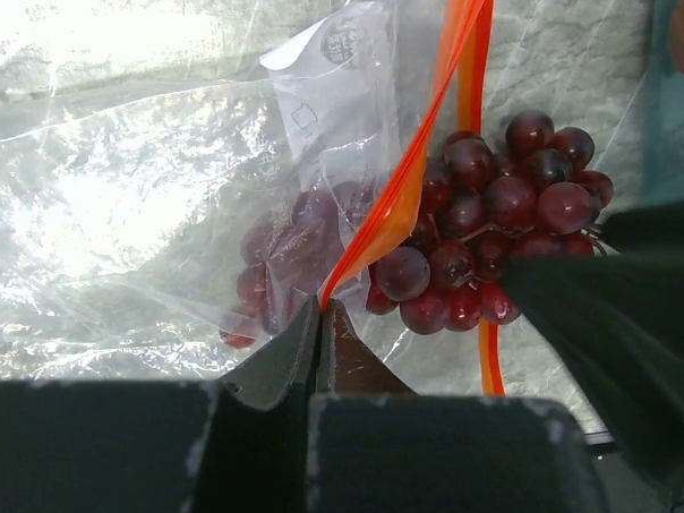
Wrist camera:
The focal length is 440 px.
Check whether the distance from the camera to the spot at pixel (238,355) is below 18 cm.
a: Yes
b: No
b
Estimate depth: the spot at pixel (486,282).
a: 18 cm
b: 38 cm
a
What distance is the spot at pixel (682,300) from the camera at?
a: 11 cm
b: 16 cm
a
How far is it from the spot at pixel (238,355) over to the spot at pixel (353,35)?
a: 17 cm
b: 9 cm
a
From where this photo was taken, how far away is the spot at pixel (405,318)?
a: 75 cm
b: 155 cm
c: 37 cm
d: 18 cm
d
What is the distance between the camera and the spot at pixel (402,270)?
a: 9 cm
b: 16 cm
b
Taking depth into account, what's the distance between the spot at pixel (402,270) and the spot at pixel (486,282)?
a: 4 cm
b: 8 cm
a
